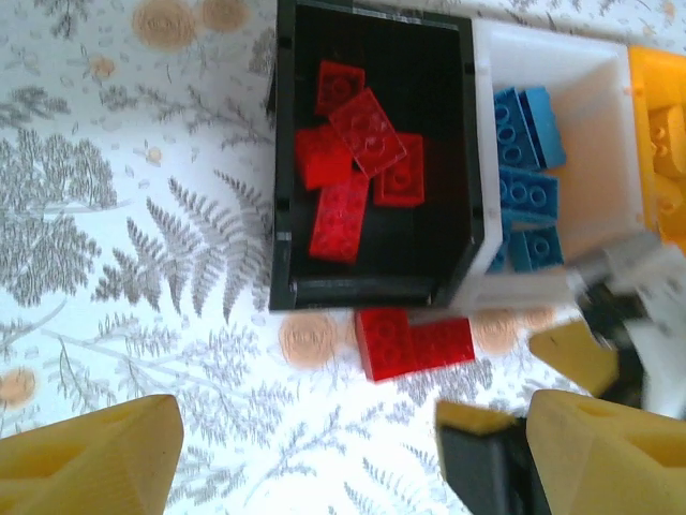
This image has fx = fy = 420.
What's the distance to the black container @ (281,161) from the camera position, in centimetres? 21.8
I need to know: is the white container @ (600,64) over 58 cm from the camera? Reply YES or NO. NO
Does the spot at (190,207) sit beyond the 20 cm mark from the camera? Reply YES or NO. YES
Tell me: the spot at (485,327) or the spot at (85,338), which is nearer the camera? spot at (85,338)
